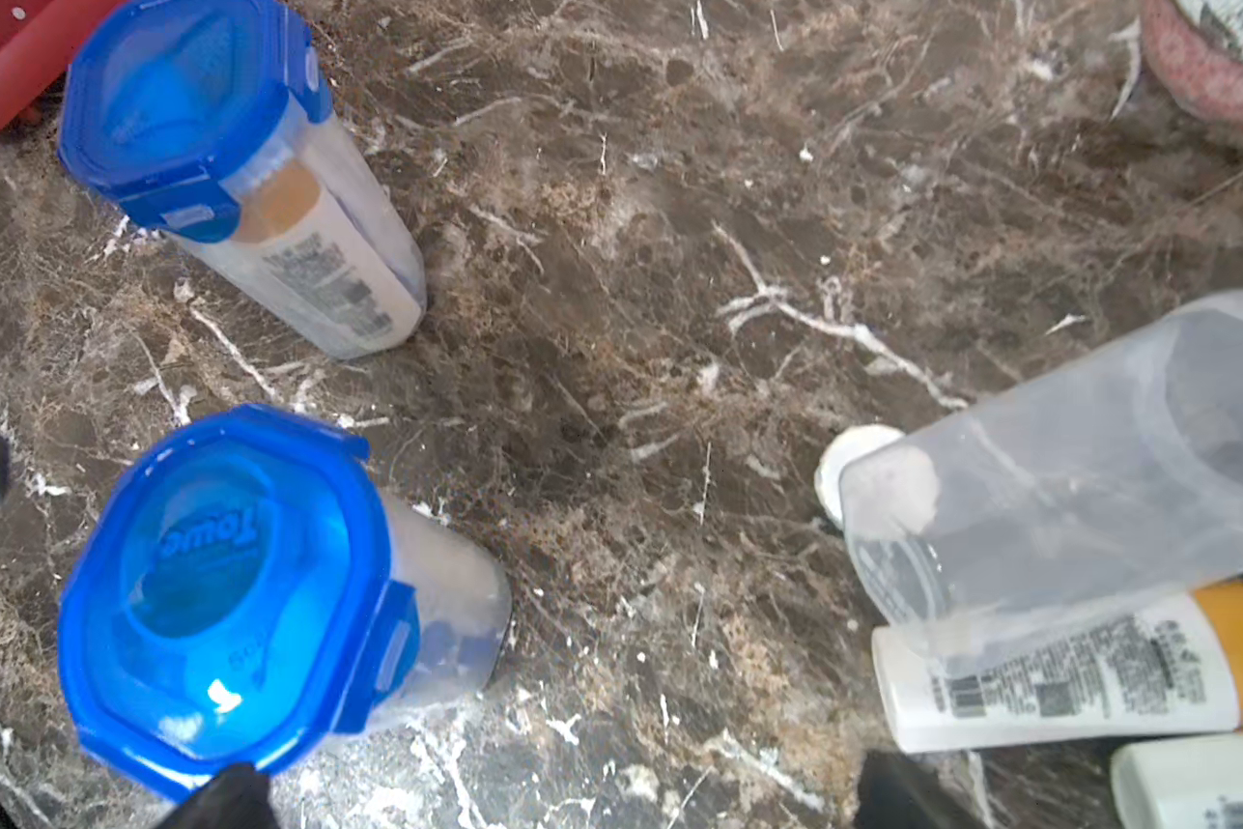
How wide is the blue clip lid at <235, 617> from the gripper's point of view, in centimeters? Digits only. 8.6
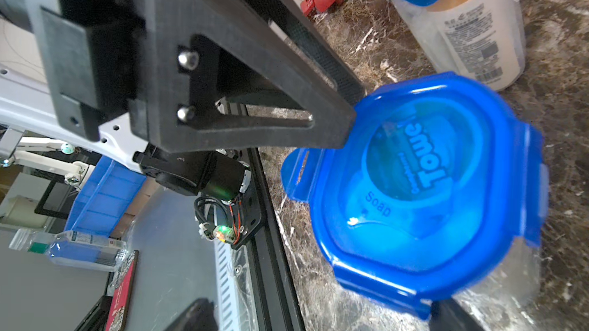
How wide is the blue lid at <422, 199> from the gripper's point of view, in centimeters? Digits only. 8.4
